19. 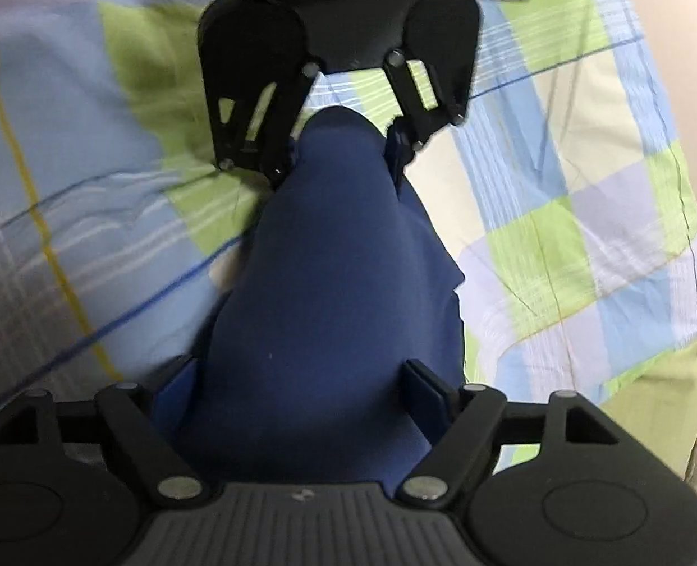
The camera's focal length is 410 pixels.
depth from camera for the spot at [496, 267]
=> 55.2 cm
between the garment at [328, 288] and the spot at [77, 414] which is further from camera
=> the garment at [328, 288]
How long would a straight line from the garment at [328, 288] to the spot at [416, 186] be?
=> 34.1 cm
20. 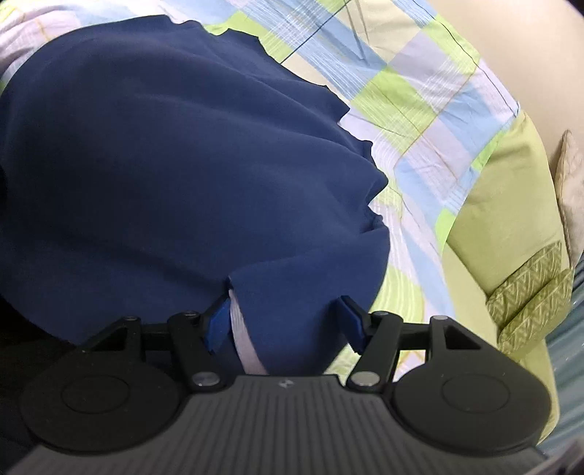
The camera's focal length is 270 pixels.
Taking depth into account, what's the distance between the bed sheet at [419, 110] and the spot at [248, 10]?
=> 46.6 cm
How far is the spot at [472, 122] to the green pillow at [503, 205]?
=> 25.8 cm
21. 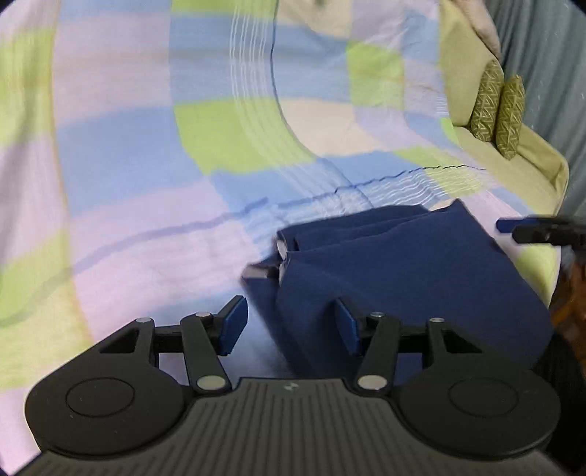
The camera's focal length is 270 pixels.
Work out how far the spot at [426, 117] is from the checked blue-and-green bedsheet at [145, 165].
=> 65.0 cm
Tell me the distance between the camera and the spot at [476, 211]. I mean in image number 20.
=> 62.0 cm
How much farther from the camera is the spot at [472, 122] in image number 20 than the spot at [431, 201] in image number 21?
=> 15.5 cm
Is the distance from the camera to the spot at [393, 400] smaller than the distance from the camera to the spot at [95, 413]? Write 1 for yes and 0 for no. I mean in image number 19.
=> 0
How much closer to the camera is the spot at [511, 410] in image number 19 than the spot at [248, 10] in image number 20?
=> 37.9 cm
